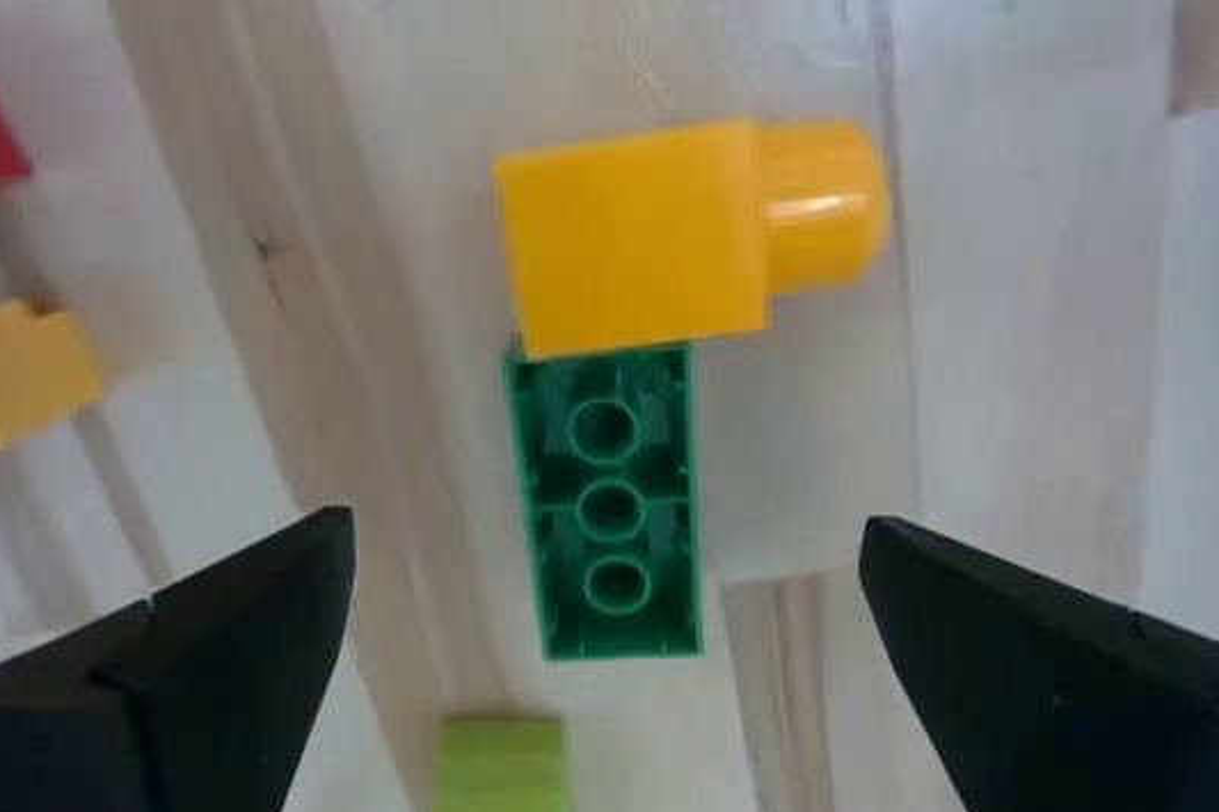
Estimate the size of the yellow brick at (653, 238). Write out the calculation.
Physical span ≈ 5.9 cm
Opposite edges: (505, 261), (887, 202)
Span in the image = sqrt((887 - 505)^2 + (261 - 202)^2) = 387 px
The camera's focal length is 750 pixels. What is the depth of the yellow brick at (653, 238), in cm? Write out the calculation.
Distance from the camera = focal length * physical span / span in the image = 750 * 5.9 / 387 = 11.4 cm
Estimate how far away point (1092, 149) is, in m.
0.13
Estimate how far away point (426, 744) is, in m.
0.19
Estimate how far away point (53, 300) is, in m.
0.15
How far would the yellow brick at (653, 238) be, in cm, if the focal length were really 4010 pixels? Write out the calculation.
Distance from the camera = focal length * physical span / span in the image = 4010 * 5.9 / 387 = 61.1 cm
